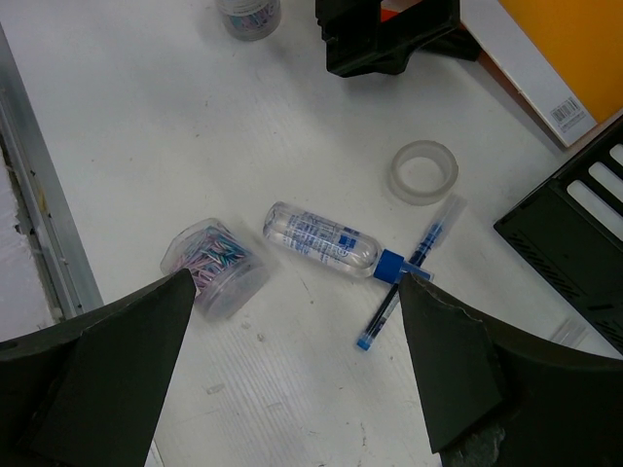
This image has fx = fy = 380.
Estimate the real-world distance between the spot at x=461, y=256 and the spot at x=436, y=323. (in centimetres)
20.3 centimetres
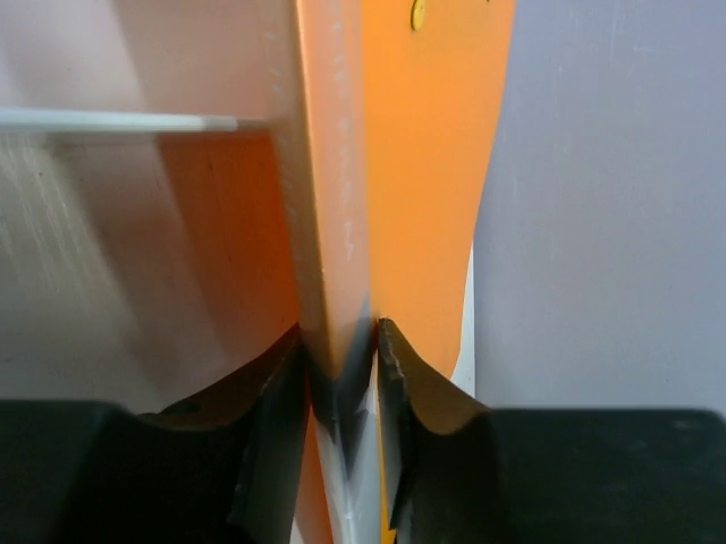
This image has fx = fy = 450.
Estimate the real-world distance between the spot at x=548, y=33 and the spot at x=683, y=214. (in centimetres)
18.3 centimetres
